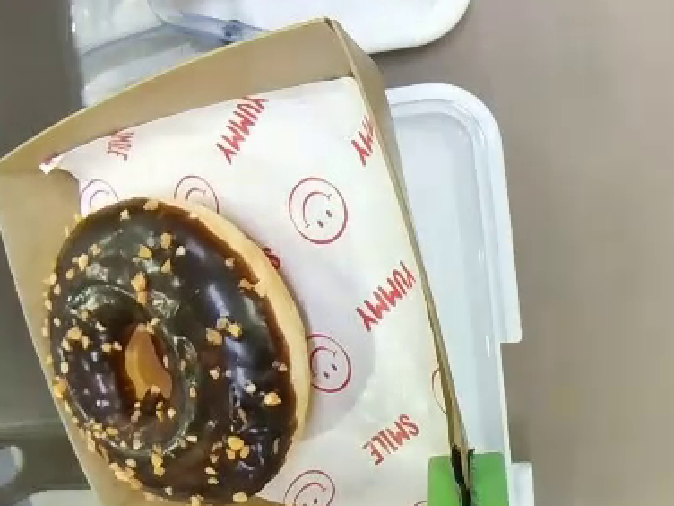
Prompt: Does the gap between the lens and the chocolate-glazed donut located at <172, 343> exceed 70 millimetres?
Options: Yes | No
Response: Yes

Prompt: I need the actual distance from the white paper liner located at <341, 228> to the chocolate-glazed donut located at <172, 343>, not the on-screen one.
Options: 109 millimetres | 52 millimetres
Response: 52 millimetres

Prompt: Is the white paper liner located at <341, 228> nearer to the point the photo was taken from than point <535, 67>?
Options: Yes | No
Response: Yes

